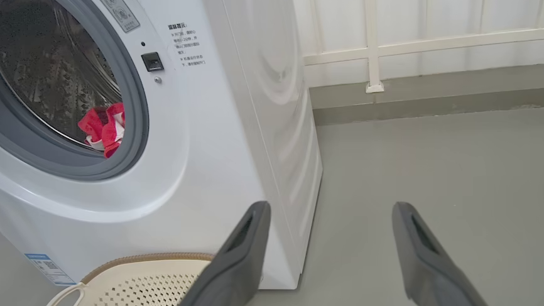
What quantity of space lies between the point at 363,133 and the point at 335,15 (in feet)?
1.33

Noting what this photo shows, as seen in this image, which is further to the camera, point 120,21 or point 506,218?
point 506,218

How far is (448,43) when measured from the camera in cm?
90.8

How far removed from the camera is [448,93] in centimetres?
90.1

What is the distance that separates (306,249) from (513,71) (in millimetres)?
917

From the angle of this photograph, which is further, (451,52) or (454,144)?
(451,52)

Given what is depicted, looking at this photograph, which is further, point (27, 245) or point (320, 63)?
point (320, 63)

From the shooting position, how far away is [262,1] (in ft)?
1.50

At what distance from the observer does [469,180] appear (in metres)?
0.64

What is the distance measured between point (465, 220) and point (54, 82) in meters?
0.81

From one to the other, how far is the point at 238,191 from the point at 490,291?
0.42 meters

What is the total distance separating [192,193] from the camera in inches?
17.96

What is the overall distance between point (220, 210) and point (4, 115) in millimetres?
373

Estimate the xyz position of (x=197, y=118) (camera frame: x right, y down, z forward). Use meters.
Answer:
(-0.087, -0.041, 0.385)

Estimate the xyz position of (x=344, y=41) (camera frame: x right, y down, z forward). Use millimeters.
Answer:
(247, -384, 1039)

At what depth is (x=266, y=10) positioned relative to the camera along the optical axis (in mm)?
477

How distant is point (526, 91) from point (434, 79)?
288 millimetres

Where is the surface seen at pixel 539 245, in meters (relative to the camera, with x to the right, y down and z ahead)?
(0.463, 0.161, 0.462)

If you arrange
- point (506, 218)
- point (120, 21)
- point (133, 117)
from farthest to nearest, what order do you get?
point (506, 218), point (133, 117), point (120, 21)

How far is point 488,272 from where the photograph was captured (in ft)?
1.50

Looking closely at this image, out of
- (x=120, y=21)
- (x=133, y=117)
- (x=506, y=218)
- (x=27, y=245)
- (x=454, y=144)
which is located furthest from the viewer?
(x=454, y=144)

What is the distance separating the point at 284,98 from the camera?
20.91 inches

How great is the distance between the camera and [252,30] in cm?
41.8
